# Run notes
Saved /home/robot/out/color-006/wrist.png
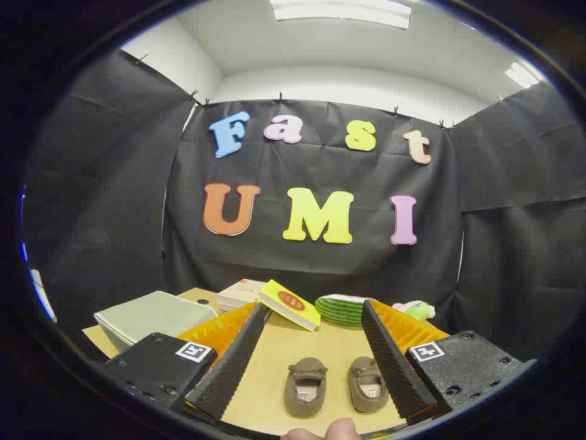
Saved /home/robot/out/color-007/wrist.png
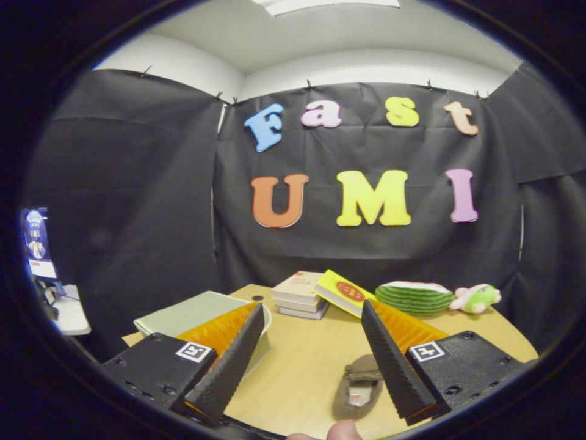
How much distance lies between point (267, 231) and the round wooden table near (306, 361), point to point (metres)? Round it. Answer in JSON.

{"result_m": 0.80}

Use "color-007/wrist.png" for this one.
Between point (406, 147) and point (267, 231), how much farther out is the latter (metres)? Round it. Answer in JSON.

{"result_m": 0.27}

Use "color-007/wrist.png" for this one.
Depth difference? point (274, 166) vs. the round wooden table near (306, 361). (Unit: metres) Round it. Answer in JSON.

{"result_m": 0.74}

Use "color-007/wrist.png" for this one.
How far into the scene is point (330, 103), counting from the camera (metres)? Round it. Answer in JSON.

{"result_m": 0.99}

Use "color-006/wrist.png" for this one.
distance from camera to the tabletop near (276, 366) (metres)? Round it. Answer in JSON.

{"result_m": 0.38}

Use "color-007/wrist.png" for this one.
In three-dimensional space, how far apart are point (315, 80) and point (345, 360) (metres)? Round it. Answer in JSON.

{"result_m": 1.68}

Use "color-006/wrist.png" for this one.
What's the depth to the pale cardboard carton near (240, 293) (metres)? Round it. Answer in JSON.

{"result_m": 0.69}

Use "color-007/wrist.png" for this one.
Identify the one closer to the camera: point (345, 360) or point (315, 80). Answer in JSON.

{"result": "point (345, 360)"}

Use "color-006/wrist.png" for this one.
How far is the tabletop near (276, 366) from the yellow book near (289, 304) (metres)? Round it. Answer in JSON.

{"result_m": 0.31}

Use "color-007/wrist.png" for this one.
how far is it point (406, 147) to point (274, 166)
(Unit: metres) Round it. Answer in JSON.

{"result_m": 0.72}

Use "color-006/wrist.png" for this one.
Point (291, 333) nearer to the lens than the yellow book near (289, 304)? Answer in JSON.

{"result": true}

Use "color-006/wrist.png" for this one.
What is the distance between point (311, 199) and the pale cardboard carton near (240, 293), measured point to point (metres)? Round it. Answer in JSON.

{"result_m": 0.62}

